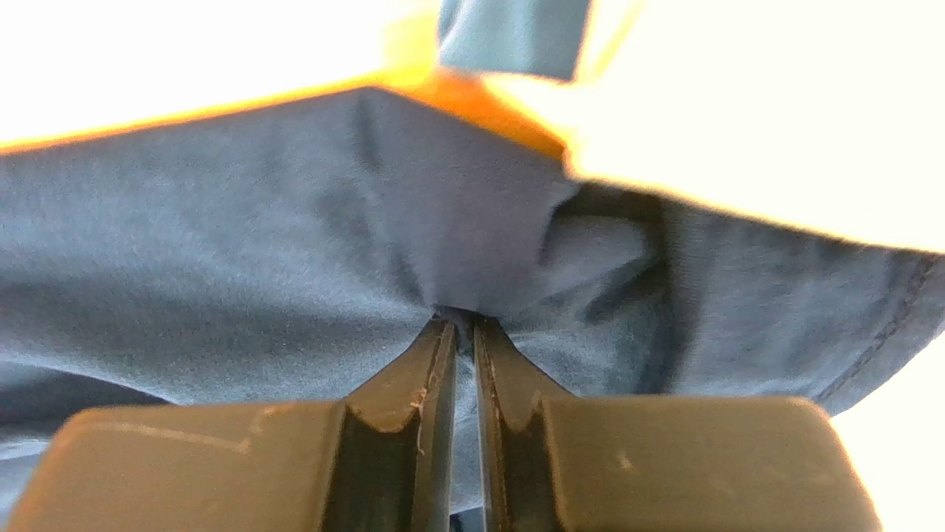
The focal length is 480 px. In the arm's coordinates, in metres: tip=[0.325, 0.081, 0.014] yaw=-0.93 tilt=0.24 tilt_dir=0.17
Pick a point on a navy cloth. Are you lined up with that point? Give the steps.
Navy cloth: pixel (238, 250)
Where the gripper would land: (464, 319)
Offset right in the picture ≈ -0.059 m
Offset up in the picture ≈ 0.035 m
Picture right, in the arm's axes = (cos(yaw), sin(yaw)) = (cos(-0.93), sin(-0.93)) = (0.598, -0.802)
Picture up, in the arm's axes = (-sin(yaw), cos(yaw)) = (0.802, 0.598)
Move = offset right × picture right + offset up × picture up = -0.059 × (0.598, -0.802) + 0.035 × (0.802, 0.598) = (-0.007, 0.068) m
New position = tip + move = (0.325, 0.081) + (-0.007, 0.068) = (0.318, 0.149) m
Length of the move = √((-0.007)² + 0.068²) = 0.068 m
Lined up (within 0.02 m)? 0.068 ≥ 0.02, so no
